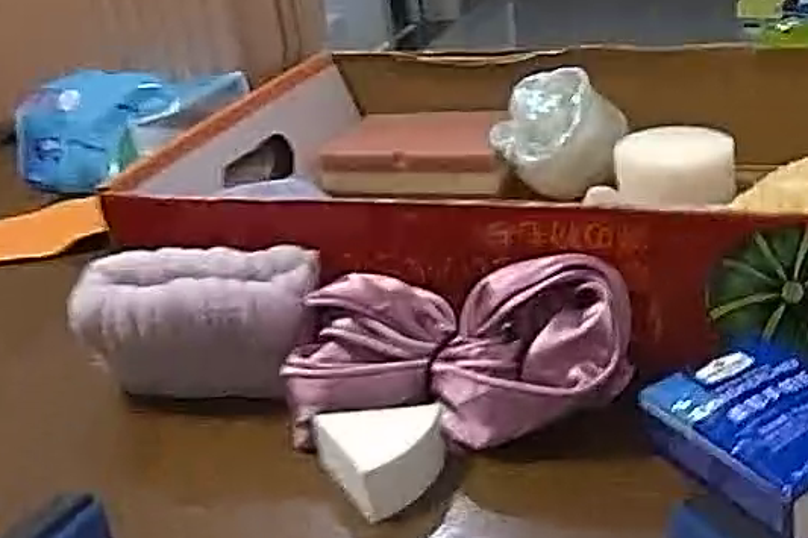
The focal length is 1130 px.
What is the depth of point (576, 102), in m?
0.548
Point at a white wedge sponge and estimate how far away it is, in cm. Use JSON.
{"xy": [379, 459], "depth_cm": 35.0}
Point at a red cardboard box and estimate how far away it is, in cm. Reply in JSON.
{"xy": [516, 232], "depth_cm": 39.6}
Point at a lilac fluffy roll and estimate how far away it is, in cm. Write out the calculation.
Location: (190, 315)
Edge pixels: (192, 248), (194, 401)
Apparent size = √((194 - 192)² + (401 - 248)²) = 153 px
Physical size ≈ 6.0 cm
Distance = focal length × physical size / apparent size = 1130 × 6.0 / 153 = 44.3 cm
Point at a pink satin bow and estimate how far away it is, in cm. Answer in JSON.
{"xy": [470, 346], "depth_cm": 37.8}
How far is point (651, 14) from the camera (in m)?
4.126
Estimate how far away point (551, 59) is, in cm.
60.1
